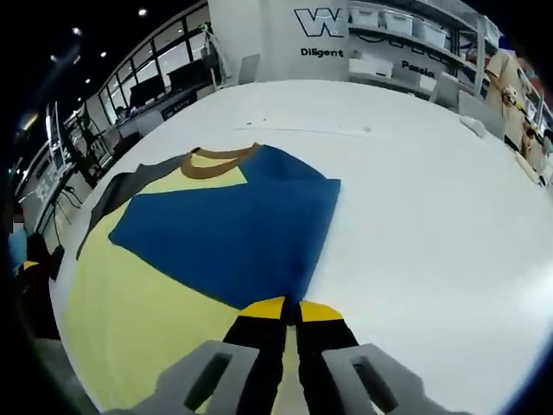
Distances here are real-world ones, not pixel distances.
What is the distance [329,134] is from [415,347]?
30.3 centimetres

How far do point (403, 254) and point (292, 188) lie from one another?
0.124 m

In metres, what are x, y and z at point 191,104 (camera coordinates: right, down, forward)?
(-1.148, -1.360, 1.680)

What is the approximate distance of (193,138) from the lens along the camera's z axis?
33.4 cm

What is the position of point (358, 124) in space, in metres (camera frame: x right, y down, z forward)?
(0.136, -0.173, 0.295)

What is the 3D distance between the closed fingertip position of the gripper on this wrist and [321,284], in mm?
16

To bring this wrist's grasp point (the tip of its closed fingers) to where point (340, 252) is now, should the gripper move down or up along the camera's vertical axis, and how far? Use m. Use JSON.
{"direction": "up", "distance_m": 0.025}

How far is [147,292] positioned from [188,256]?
63mm

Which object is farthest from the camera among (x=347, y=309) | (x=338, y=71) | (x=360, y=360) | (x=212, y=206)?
(x=338, y=71)

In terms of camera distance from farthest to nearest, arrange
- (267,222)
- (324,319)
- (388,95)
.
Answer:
(388,95), (267,222), (324,319)

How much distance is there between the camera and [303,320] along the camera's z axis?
8.1 centimetres

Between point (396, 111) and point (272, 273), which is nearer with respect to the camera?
point (272, 273)

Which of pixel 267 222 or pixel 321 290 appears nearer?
pixel 321 290

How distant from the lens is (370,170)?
8.14 inches

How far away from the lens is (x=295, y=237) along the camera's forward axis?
0.145 m

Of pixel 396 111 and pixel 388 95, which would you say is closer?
pixel 396 111

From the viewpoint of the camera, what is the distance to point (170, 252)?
5.95 inches

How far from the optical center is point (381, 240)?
0.146 m

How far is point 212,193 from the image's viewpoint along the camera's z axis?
19.6 centimetres

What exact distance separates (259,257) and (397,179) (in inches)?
7.29

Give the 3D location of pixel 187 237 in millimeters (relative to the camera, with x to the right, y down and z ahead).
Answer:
(-96, 20, 159)

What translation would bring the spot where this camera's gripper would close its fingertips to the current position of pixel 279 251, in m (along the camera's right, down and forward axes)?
(-0.016, -0.029, 0.012)

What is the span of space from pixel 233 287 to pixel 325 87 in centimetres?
68.6

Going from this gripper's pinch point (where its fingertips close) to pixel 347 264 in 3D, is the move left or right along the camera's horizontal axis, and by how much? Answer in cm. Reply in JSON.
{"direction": "right", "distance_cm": 3.8}

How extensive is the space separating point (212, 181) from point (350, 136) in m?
0.224

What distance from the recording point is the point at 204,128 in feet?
1.200

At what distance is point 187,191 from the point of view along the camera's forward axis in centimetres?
20.6
